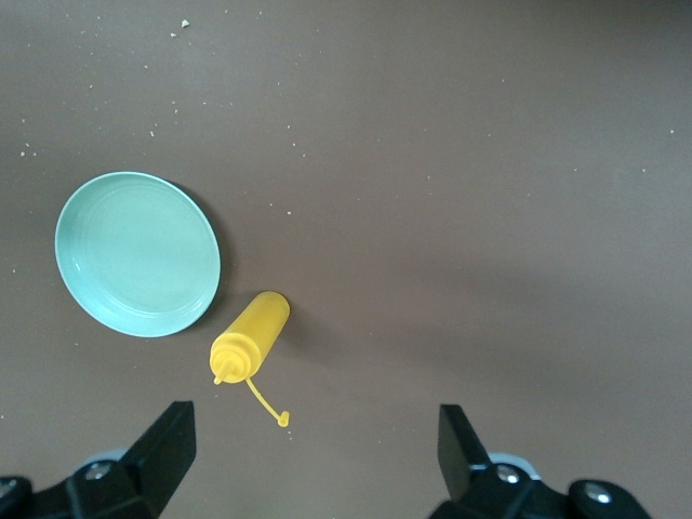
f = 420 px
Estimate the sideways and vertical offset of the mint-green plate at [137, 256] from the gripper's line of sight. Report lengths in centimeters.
24.2 cm left / 2.5 cm up

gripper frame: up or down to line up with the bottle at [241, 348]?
down

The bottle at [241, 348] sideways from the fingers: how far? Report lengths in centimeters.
8.3 cm left

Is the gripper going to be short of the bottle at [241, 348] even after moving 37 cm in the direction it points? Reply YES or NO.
NO

